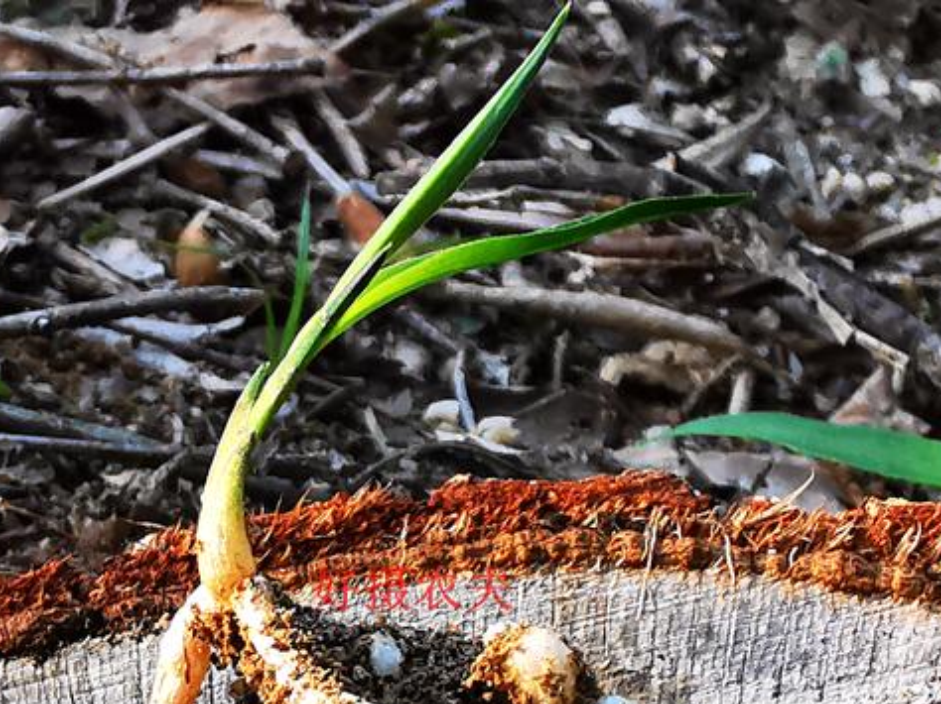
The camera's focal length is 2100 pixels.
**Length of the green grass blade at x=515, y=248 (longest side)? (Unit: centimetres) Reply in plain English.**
6.4 cm end to end.

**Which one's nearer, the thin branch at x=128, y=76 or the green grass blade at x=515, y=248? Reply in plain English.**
Should be the green grass blade.

